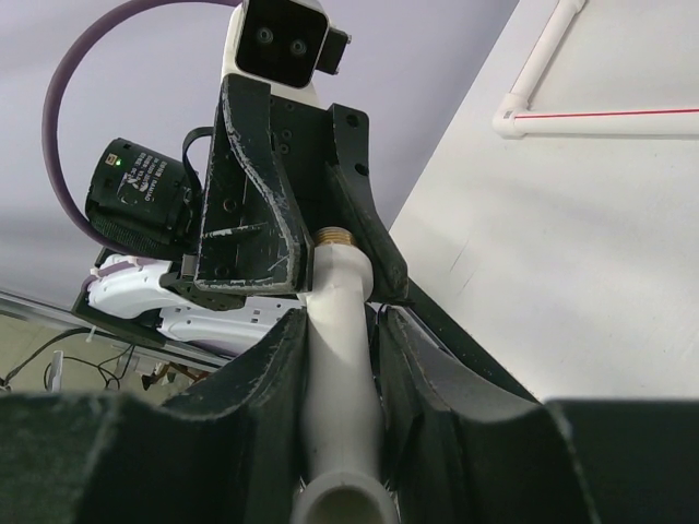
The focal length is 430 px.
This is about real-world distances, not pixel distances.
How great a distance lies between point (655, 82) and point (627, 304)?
218 mm

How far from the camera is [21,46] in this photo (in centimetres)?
56.8

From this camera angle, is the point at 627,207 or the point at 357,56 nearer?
the point at 627,207

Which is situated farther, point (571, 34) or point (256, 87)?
point (571, 34)

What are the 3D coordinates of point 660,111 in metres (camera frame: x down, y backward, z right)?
(-0.135, -0.365, 0.268)

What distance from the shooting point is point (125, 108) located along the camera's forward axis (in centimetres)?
63.5

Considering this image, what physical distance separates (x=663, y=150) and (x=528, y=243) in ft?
0.47

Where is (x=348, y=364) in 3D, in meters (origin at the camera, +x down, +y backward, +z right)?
(0.025, -0.111, 0.000)

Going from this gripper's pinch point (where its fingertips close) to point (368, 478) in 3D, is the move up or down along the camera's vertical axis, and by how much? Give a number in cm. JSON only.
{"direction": "down", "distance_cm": 2.6}

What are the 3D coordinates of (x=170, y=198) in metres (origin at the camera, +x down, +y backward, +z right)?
(-0.043, -0.262, -0.111)

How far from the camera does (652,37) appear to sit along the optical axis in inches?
16.43

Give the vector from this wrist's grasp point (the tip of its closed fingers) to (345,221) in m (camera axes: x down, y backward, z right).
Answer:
(-0.036, -0.020, -0.001)

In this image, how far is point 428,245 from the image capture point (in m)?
0.62

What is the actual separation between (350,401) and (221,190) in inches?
4.91

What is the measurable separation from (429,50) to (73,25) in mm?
544

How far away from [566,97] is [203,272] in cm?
47.9

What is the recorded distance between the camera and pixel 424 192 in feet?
2.27

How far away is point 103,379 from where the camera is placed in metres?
0.71

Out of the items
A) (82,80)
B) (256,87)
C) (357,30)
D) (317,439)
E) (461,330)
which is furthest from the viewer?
(357,30)

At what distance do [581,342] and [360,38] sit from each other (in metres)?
0.58

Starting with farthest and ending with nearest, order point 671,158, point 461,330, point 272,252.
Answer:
point 461,330 > point 671,158 > point 272,252

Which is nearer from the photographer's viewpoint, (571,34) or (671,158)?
(671,158)

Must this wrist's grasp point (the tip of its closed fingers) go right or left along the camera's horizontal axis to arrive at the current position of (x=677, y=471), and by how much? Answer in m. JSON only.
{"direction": "right", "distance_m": 0.025}

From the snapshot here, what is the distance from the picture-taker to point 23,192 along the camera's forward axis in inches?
24.89

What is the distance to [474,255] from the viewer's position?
525mm

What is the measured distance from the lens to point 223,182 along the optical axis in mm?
192

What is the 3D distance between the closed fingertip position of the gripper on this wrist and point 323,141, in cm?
9.9
